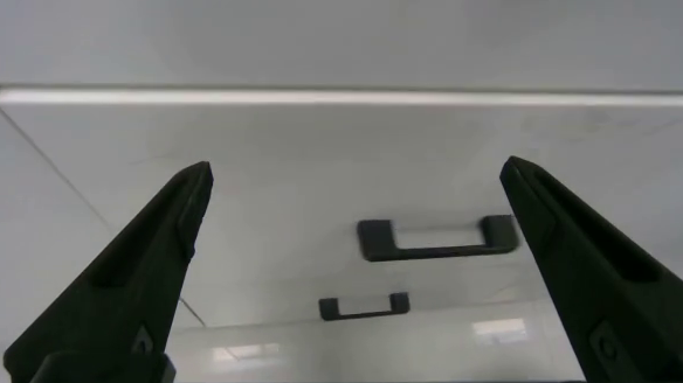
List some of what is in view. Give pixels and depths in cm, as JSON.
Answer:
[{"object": "white drawer fronts", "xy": [333, 144], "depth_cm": 18.4}]

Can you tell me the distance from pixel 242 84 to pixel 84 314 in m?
0.105

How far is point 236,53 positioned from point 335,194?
108 millimetres

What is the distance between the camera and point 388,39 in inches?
5.68

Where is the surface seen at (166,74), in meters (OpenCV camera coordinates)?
(-0.066, -0.045, 0.143)

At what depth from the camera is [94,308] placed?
7.3 cm

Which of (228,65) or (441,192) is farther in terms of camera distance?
(441,192)

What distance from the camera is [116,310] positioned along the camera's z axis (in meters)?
0.073

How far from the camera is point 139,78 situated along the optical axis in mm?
143

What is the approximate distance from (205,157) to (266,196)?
50 mm

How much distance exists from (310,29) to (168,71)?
0.182 feet

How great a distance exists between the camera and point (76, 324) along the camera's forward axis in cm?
7.0

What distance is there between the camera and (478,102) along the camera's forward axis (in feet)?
0.559

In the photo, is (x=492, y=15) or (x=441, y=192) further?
(x=441, y=192)

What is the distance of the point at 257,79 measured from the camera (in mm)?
152

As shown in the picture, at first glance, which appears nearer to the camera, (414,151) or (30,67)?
(30,67)

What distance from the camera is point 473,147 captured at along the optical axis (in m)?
0.196

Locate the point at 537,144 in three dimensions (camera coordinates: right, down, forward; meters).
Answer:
(0.102, -0.025, 0.200)
